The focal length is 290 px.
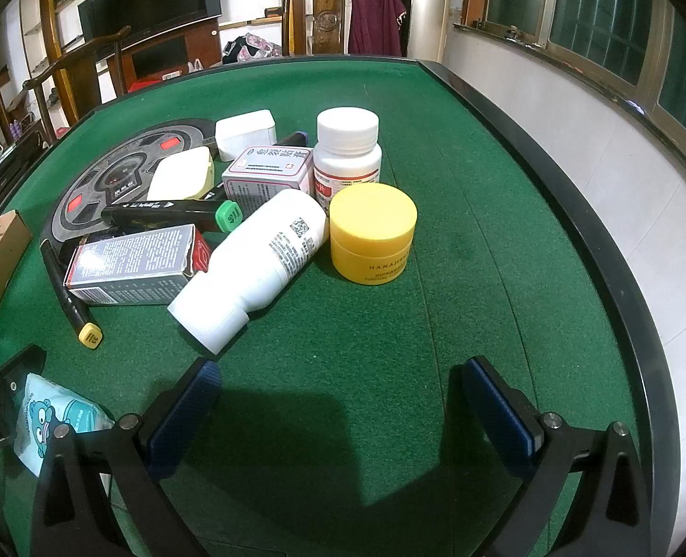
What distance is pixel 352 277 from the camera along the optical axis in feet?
0.455

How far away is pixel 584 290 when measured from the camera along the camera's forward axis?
139 millimetres

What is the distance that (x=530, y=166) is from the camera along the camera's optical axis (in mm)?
206

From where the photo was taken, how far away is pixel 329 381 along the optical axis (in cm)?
11.3

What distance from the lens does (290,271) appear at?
0.123 metres

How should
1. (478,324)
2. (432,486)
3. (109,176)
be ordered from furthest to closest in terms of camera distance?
(109,176) > (478,324) > (432,486)

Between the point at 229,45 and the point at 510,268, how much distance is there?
2.082 m

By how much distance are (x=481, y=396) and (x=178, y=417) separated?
0.104 metres

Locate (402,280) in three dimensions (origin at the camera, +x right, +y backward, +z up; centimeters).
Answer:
(3.0, -14.3, -0.1)

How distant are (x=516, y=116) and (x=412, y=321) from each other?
4.615 feet

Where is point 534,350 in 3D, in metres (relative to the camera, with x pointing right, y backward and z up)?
(0.096, -0.118, -0.036)

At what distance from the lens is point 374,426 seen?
0.335ft

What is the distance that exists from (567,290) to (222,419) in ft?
0.654

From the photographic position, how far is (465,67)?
1.277 m

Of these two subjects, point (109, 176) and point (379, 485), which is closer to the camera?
point (379, 485)

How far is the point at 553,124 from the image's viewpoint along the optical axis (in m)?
0.794

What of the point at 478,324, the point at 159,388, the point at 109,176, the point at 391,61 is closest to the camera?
the point at 159,388

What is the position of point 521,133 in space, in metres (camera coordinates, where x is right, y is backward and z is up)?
(0.210, -0.258, 0.170)

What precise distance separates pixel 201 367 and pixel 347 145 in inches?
4.48

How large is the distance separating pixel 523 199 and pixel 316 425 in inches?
8.41

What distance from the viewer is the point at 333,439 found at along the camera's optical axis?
0.325ft

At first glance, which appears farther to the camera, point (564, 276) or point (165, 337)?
point (564, 276)
